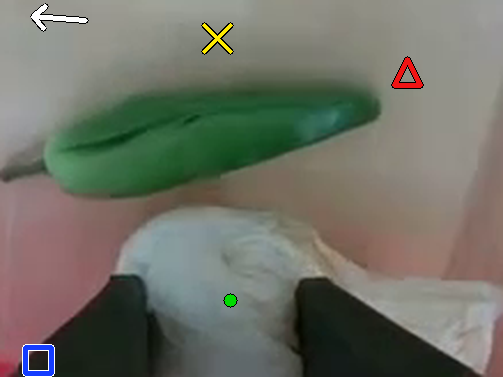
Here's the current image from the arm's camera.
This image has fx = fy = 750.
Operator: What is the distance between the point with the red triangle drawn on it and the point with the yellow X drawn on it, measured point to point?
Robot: 3.2 centimeters
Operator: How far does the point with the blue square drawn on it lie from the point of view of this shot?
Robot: 7.6 centimeters
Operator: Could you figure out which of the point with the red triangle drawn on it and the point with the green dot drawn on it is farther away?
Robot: the point with the red triangle drawn on it
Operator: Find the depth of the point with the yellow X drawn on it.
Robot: 12.2 centimeters
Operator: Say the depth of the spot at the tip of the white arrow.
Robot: 11.7 centimeters
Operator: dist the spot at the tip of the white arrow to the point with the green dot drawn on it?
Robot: 5.6 centimeters
